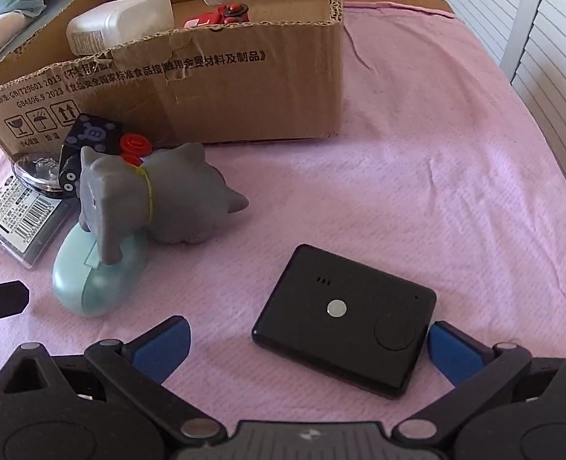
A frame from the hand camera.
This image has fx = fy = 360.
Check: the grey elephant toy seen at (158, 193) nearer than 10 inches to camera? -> Yep.
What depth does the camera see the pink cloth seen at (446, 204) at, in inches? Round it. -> 7
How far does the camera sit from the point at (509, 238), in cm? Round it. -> 16
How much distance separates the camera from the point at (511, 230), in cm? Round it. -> 17
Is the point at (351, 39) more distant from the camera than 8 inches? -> Yep.
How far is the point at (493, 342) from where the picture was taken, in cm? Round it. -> 14
